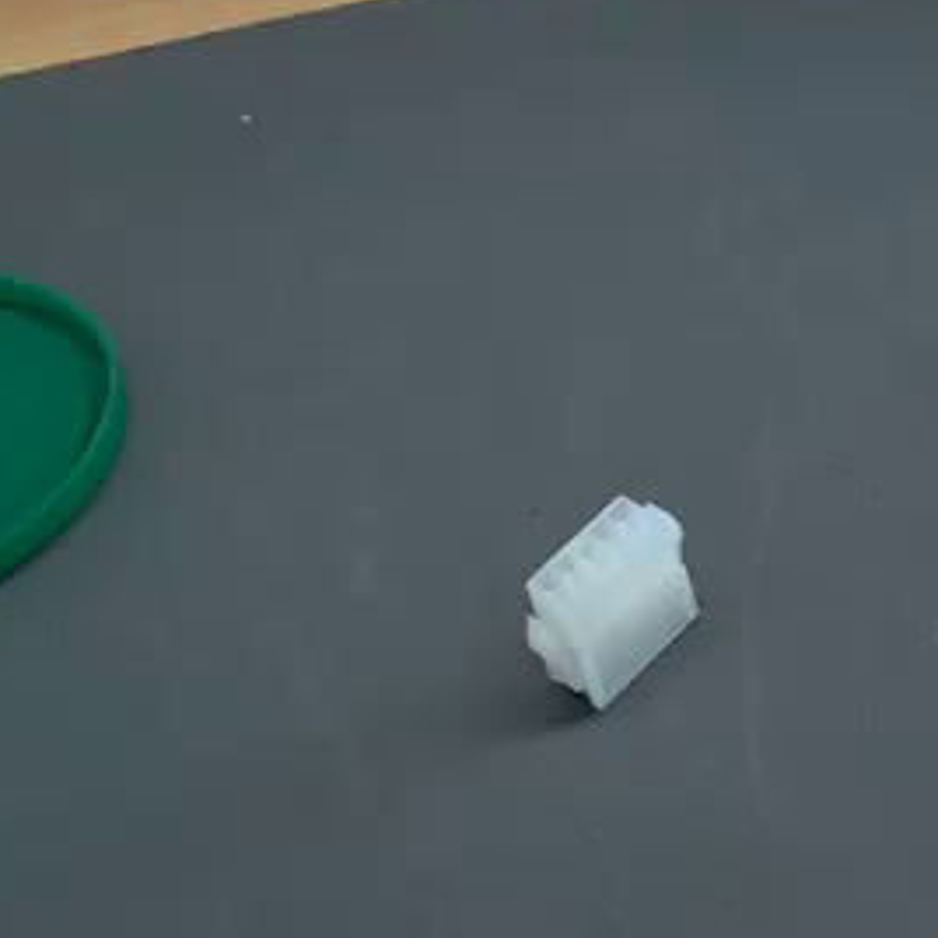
need width of the little white terminal
0.030 m
In three-dimensional space, how far apart are the little white terminal near (x=610, y=596) and the gray mat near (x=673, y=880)?
0.045 m
Can you tell how far the gray mat is from the camera?
0.318 m
